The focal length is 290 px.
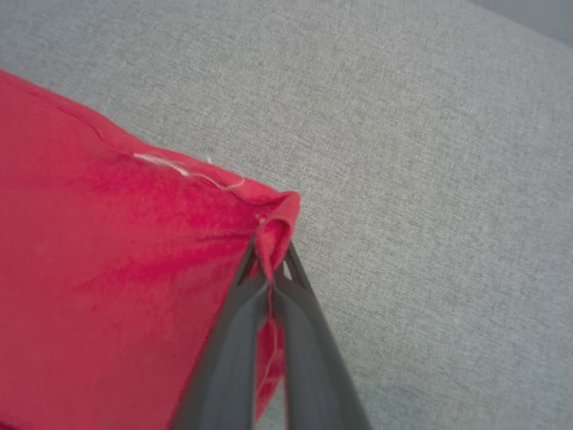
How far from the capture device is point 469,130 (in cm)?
18.1

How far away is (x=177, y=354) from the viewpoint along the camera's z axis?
128mm

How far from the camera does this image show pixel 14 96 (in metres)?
0.139

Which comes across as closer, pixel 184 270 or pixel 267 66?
pixel 184 270

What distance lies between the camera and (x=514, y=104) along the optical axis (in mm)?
193

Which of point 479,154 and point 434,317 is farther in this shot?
point 479,154

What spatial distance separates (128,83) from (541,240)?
246 mm

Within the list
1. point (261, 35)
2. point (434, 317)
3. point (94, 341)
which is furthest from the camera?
point (261, 35)

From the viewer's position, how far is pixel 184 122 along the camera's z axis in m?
0.154

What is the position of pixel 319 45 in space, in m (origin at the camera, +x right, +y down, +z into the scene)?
(0.020, -0.103, 0.180)

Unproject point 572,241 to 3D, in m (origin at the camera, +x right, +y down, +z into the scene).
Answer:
(0.162, 0.015, 0.175)

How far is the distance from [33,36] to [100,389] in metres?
0.198

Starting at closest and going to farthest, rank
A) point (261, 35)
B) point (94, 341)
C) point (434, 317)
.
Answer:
1. point (94, 341)
2. point (434, 317)
3. point (261, 35)

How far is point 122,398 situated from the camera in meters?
0.123

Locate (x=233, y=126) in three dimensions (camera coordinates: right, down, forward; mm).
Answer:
(-29, -48, 157)

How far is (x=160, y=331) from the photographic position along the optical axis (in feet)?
0.424

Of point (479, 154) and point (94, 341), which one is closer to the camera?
point (94, 341)

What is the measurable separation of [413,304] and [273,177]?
0.095 m

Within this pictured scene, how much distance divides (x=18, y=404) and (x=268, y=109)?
0.615ft

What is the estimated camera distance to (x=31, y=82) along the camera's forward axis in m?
0.147

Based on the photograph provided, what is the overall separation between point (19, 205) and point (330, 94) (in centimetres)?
17.5

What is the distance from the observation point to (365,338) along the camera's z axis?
0.145 meters

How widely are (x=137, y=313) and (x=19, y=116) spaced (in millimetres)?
122
